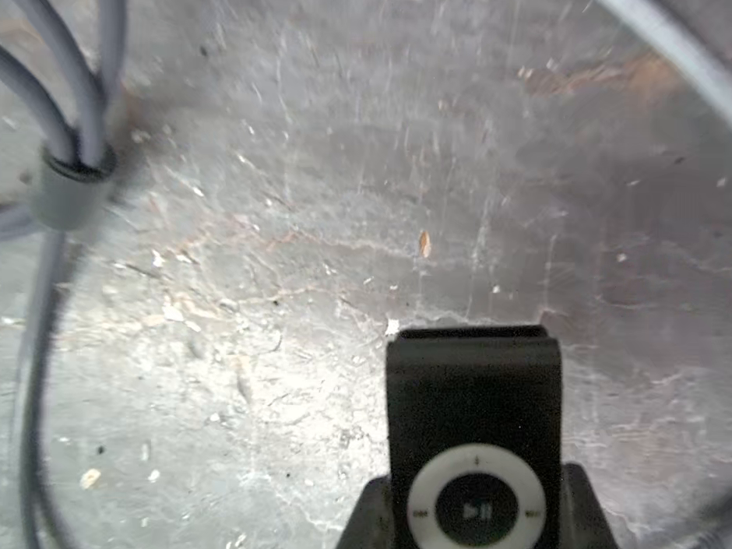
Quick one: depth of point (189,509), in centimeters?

I'd say 17.9 cm.

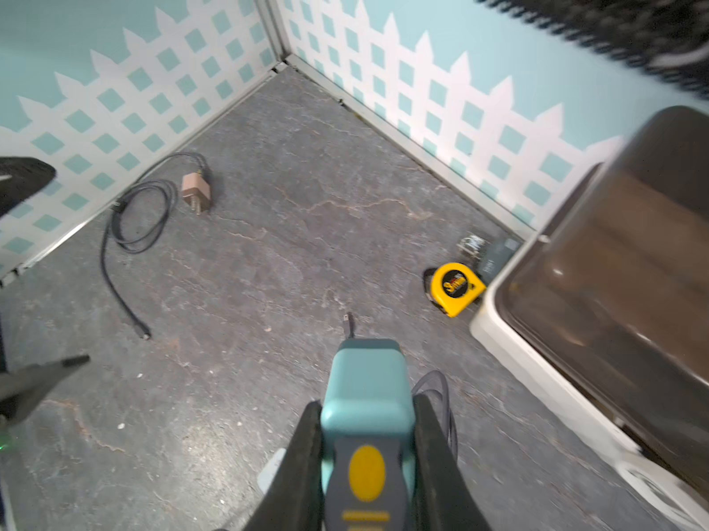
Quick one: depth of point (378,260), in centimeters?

I'd say 43.2 cm.

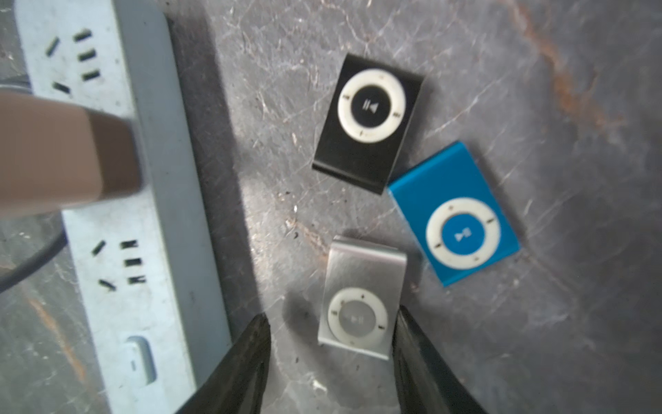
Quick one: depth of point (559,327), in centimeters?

I'd say 8.6 cm.

